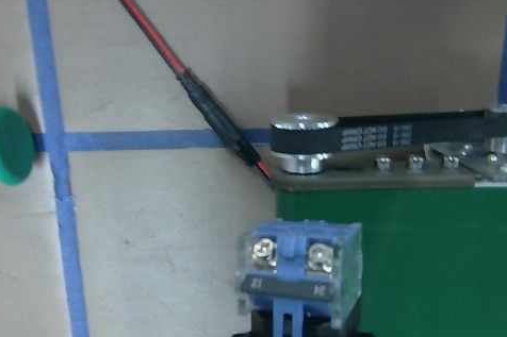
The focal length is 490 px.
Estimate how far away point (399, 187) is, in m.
0.199
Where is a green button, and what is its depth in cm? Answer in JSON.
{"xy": [5, 150], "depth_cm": 23.2}
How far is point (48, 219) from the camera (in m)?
0.271
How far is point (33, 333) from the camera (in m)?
0.290
